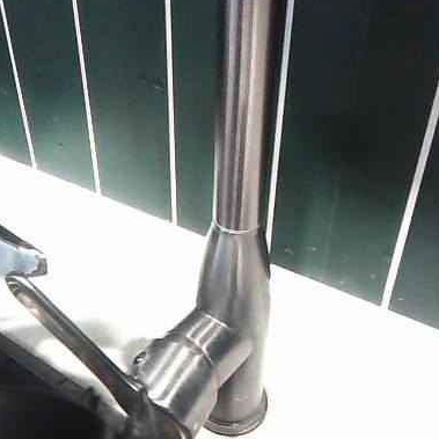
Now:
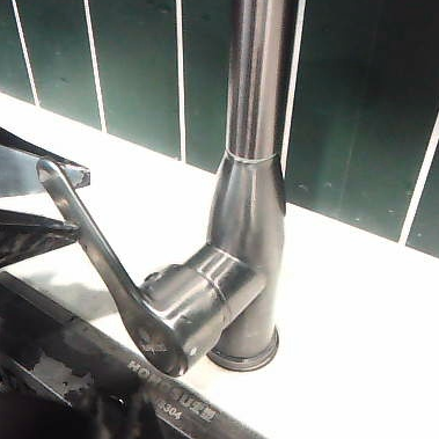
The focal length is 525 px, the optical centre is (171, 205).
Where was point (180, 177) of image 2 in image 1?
[170, 240]
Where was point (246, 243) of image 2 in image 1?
[233, 309]
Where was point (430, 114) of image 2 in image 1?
[404, 186]
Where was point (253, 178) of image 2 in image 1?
[238, 248]
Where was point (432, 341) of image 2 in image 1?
[418, 404]
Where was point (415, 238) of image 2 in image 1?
[396, 301]
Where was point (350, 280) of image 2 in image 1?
[336, 343]
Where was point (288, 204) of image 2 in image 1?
[276, 267]
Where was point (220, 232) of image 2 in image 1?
[208, 297]
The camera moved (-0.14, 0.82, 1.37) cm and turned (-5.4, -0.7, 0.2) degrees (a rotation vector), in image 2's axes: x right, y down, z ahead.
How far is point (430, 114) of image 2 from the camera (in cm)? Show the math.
Same point in image 1: (404, 186)
Lens distortion: small
With the camera's turn undone = (404, 186) rotated by (5.4, 0.7, -0.2) degrees = (413, 135)
Parallax in y = 135 - 114 = 21 px
Pixels from centre = 135 - 205 = -70 px
Depth = (focal length × move down - pixels from centre × move ahead) / parallax = (525 × 0.82 - (-70) × 1.37) / 21 = (430.5 - (-95.9)) / 21 = 526.4 / 21 = 25.1 cm
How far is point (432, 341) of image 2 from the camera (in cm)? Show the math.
Same point in image 1: (418, 404)
Lens distortion: small
With the camera's turn undone = (418, 404) rotated by (5.4, 0.7, -0.2) degrees = (419, 349)
Parallax in x = 419 - 432 = -13 px
Pixels from centre = 419 - 171 = 248 px
Depth = (focal length × move right - pixels from centre × move ahead) / parallax = (525 × (-0.14) - 248 × 1.37) / (-13) = (-73.5 - 339.76) / (-13) = -413.26 / (-13) = 31.8 cm
